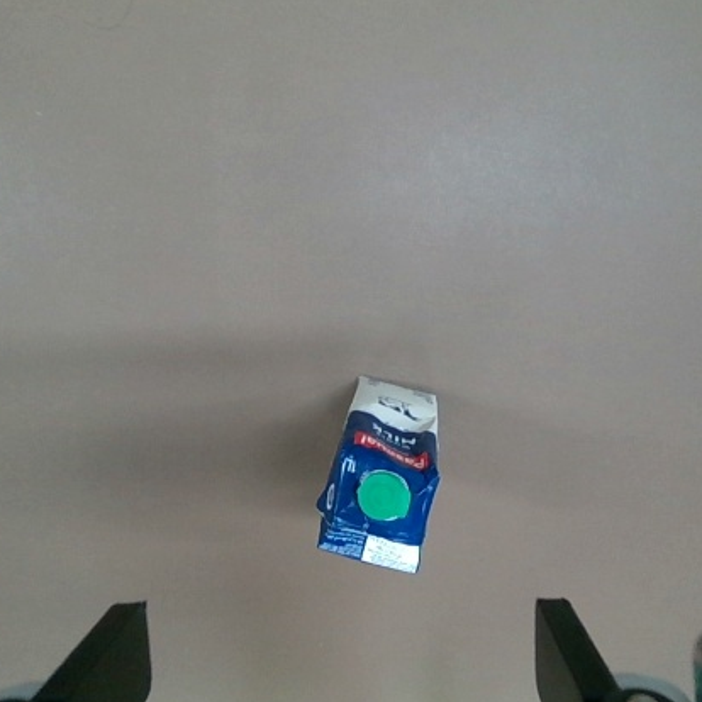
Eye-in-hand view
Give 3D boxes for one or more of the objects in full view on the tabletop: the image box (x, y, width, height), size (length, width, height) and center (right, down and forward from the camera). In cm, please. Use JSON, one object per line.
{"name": "blue milk carton", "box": [317, 376, 124, 197], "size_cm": [8.8, 7.2, 20.9], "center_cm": [2.4, 8.2, 52.3]}

